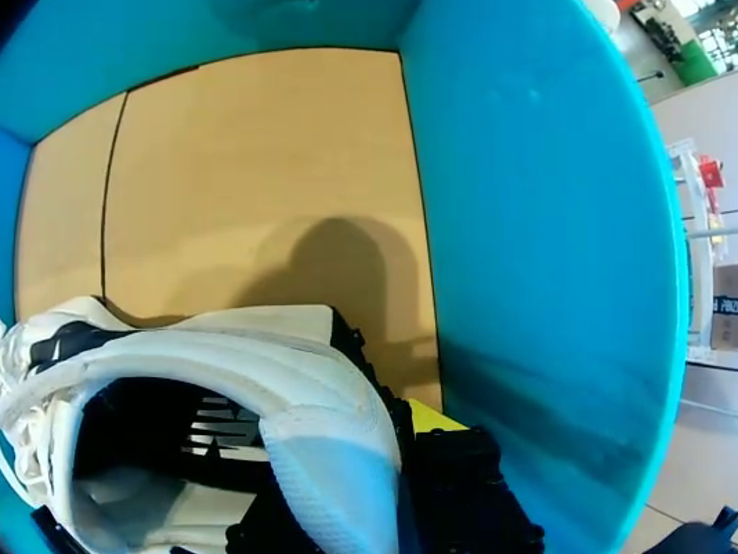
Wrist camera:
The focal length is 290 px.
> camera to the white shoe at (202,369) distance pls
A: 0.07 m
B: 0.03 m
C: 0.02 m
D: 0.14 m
A
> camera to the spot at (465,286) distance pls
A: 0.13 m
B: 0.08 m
A
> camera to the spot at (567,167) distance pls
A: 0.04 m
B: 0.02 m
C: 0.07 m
C
